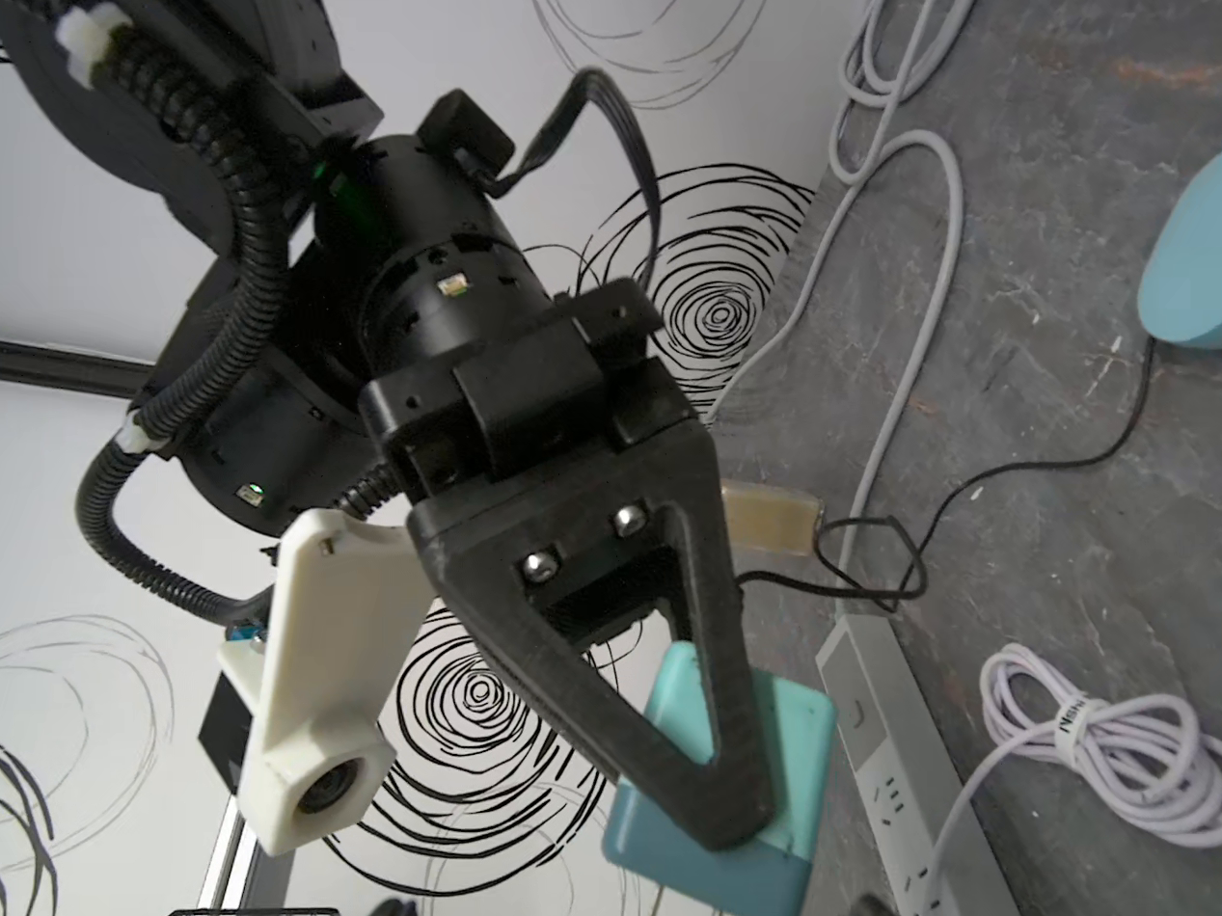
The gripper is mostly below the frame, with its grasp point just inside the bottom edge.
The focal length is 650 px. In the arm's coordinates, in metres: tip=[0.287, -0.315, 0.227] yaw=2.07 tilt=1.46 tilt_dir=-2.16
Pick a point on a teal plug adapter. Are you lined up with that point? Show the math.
Teal plug adapter: pixel (750, 884)
Going straight down, the gripper lands: right of the image
Gap right in the image ≈ -0.030 m
Gap up in the image ≈ 0.005 m
Image right, in the arm's axes = (cos(yaw), sin(yaw)) = (cos(2.07), sin(2.07)) = (-0.479, 0.878)
Image up, in the arm's axes = (-sin(yaw), cos(yaw)) = (-0.878, -0.479)
Move = gap right * image right + gap up * image up = -0.030 * (-0.479, 0.878) + 0.005 * (-0.878, -0.479) = (0.010, -0.029) m
Goal = tip + move = (0.287, -0.315) + (0.010, -0.029) = (0.297, -0.344) m
Distance to move = sqrt(0.010^2 + (-0.029)^2) = 0.031 m
Lined up (within 0.02 m)? 0.031 >= 0.02, so no
